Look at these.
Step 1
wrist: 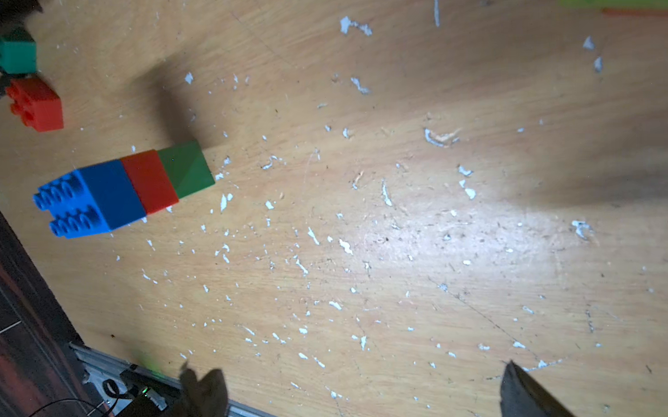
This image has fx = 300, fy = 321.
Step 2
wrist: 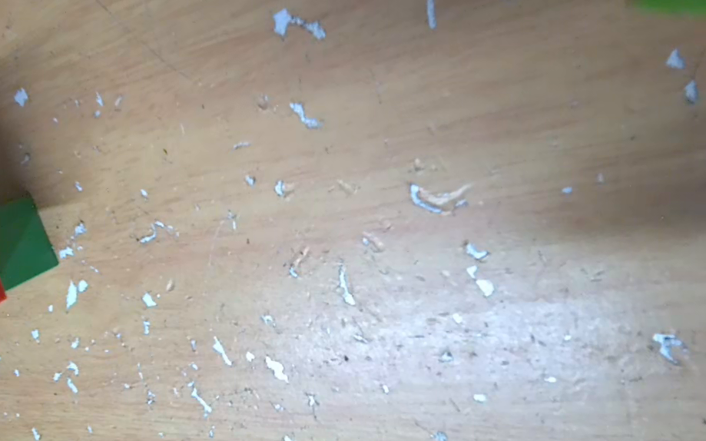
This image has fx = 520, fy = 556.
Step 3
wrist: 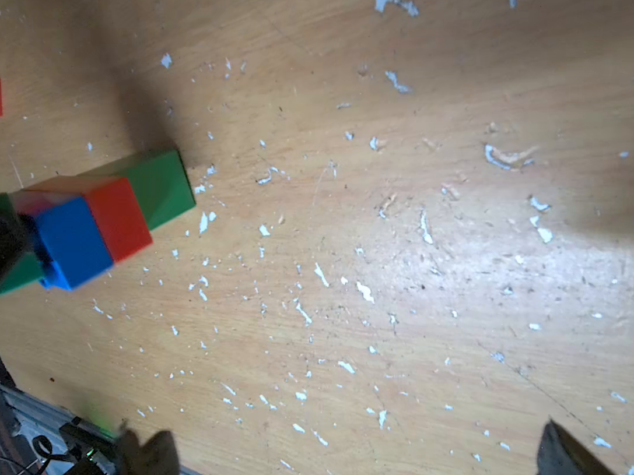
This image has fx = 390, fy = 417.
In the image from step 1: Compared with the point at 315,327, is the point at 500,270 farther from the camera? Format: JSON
{"estimate": false}
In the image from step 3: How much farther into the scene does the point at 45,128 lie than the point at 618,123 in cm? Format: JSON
{"estimate_cm": 18.0}
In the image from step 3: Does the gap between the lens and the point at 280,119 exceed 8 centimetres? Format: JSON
{"estimate": true}
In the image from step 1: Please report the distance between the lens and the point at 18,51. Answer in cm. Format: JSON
{"estimate_cm": 27.7}
